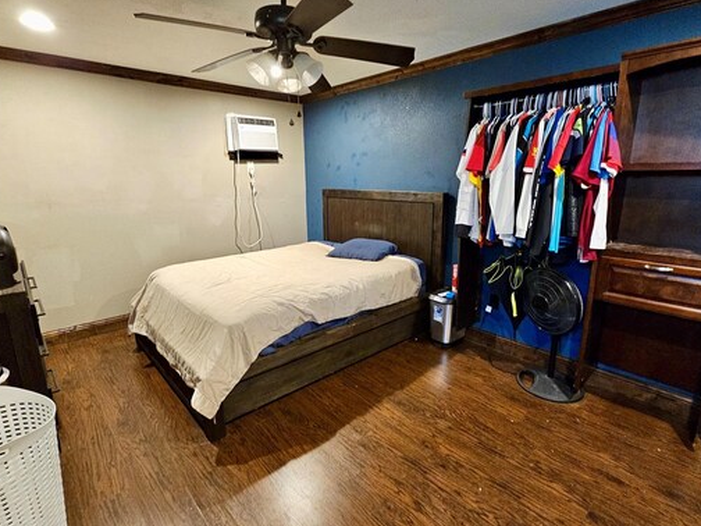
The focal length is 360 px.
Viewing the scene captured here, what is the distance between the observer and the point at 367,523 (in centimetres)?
158

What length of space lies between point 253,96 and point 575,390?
13.8 ft

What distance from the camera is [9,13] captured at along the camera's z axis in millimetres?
2247

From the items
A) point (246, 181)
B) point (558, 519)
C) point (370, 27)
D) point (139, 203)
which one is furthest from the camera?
point (246, 181)

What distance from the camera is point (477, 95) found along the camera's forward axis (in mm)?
2613

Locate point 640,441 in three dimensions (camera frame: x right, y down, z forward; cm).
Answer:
(162, 100, 202)

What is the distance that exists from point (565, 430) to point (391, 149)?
279 centimetres

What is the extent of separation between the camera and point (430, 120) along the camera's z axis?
331 cm

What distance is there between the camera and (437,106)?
128 inches

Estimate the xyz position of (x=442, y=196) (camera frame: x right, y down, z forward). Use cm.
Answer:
(82, -59, 322)

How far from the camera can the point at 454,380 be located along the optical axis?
2.66 m

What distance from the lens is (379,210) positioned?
3818 mm

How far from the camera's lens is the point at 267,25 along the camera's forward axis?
1.87 m

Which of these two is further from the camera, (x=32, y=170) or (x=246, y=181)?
(x=246, y=181)

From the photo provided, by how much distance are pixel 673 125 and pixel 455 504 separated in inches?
95.5

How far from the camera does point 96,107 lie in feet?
10.8

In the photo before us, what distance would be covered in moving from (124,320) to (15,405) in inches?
94.3

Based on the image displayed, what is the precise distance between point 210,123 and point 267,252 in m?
1.54

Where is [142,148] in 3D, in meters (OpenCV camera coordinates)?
(-2.01, -1.11, 3.55)

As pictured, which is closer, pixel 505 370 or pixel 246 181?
pixel 505 370

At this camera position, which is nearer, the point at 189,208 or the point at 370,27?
the point at 370,27

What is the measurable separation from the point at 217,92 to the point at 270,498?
12.5ft

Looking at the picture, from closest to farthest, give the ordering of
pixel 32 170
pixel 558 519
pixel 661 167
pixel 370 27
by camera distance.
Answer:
pixel 558 519, pixel 661 167, pixel 370 27, pixel 32 170
